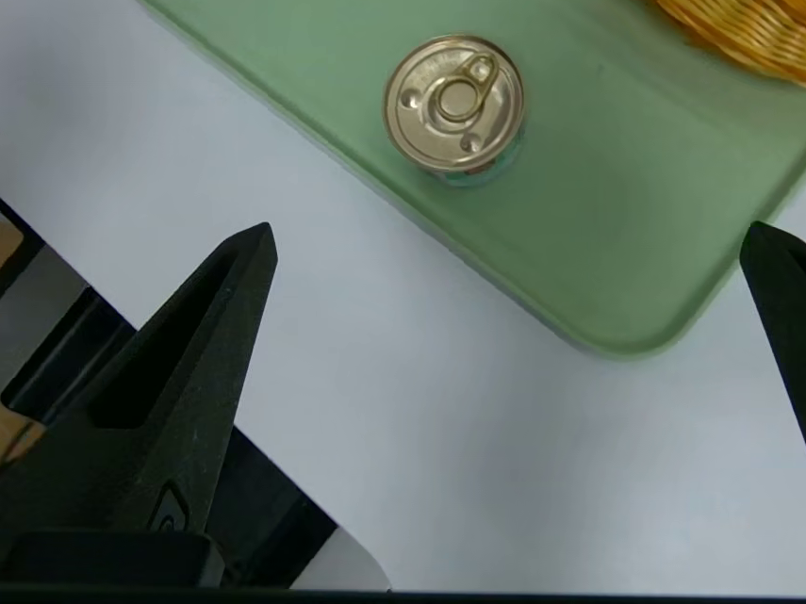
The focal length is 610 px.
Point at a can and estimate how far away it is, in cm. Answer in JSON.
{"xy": [454, 87], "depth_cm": 28.2}
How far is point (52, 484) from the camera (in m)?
0.07
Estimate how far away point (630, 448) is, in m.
0.28
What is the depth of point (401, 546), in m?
0.29
